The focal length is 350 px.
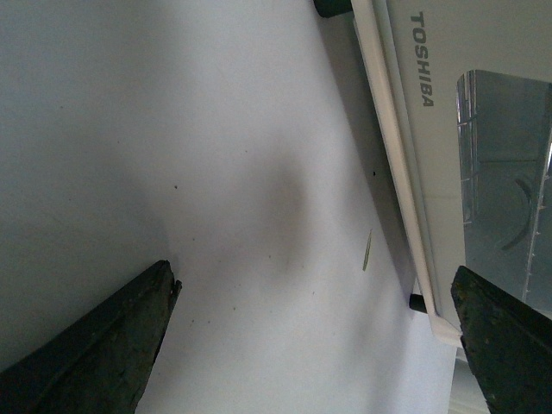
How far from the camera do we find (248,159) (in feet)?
0.438

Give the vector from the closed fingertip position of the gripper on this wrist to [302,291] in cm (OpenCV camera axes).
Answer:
(0.3, 2.3, 7.6)

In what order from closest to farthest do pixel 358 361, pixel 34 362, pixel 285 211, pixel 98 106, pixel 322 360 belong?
pixel 34 362, pixel 98 106, pixel 285 211, pixel 322 360, pixel 358 361

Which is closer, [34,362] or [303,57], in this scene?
[34,362]

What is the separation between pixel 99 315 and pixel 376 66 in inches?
5.46

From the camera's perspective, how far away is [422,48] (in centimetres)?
13.6

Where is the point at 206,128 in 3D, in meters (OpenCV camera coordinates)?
(-0.023, -0.028, 0.114)

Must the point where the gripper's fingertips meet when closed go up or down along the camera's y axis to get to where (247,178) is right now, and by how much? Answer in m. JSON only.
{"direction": "up", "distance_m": 0.032}

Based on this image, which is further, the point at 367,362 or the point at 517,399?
the point at 367,362

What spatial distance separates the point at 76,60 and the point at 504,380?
0.123 meters

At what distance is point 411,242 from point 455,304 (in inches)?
5.52

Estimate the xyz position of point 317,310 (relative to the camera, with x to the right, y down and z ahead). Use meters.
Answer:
(0.024, 0.055, 0.195)

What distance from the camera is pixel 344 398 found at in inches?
9.47

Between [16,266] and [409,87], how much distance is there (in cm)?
15.4

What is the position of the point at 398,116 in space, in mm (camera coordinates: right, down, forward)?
(59, -46, 165)

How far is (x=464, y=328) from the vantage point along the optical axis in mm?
92

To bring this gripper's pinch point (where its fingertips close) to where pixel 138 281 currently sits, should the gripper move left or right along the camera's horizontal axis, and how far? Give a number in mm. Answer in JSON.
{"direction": "left", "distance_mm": 43}

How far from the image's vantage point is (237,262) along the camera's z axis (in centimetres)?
13.2

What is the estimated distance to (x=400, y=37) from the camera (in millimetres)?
137

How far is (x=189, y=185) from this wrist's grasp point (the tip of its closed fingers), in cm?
4.7

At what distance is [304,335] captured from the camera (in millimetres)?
184

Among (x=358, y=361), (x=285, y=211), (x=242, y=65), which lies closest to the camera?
(x=242, y=65)

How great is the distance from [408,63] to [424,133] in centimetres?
3.7

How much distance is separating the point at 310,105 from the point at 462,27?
0.072 meters

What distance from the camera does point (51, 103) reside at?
76 millimetres

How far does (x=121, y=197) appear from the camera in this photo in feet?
0.298

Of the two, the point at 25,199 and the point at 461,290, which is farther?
the point at 461,290
